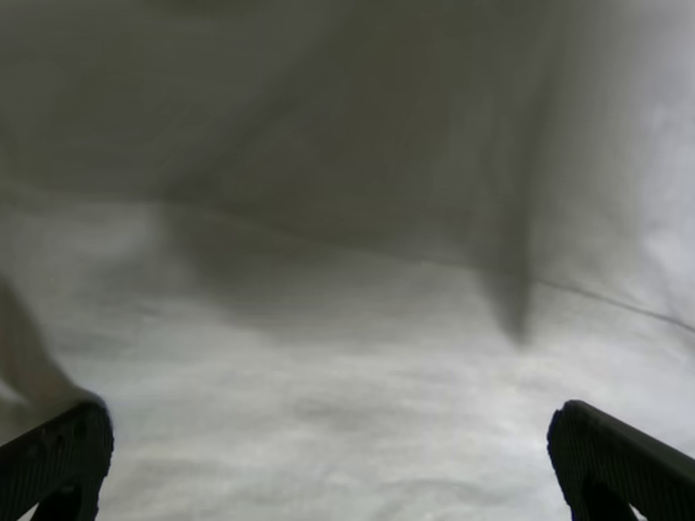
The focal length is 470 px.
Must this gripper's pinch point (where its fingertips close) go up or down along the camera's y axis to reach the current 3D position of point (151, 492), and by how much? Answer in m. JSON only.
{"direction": "down", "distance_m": 0.020}

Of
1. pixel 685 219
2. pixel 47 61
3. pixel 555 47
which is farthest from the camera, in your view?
pixel 685 219

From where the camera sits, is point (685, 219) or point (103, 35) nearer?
point (103, 35)

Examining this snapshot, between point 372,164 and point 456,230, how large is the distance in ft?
0.079

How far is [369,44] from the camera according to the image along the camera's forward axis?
8.0 centimetres

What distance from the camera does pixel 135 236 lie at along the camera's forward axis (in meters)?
0.082

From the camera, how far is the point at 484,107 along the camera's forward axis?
3.54 inches

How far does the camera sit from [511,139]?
3.71 inches

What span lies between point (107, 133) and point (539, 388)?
117 mm

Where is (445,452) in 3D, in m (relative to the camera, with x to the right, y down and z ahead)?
(0.026, 0.051, 0.126)

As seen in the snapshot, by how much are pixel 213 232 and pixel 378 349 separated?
0.046 meters

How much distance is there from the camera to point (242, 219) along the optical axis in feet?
0.283

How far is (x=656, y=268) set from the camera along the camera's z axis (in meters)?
0.119

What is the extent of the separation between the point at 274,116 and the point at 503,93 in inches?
1.72

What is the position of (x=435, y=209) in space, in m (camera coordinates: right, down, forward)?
(0.018, -0.010, 0.096)

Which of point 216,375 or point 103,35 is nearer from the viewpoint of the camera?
point 103,35

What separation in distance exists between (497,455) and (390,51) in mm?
110

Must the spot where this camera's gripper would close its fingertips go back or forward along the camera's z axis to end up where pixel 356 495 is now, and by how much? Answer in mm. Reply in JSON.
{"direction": "forward", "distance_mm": 29}

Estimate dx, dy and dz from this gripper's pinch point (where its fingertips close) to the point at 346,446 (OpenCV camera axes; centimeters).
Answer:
(0.4, 1.2, 2.1)

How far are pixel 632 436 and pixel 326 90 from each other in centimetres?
7.7

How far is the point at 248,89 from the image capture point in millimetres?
78

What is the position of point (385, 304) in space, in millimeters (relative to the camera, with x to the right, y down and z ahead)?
(8, 10, 102)

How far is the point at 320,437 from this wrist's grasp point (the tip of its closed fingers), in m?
0.020

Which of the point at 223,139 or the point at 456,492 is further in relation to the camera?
the point at 456,492

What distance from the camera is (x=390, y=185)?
9.1 centimetres

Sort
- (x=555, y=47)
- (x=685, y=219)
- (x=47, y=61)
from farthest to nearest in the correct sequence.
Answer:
(x=685, y=219), (x=555, y=47), (x=47, y=61)

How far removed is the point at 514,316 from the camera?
11.3cm
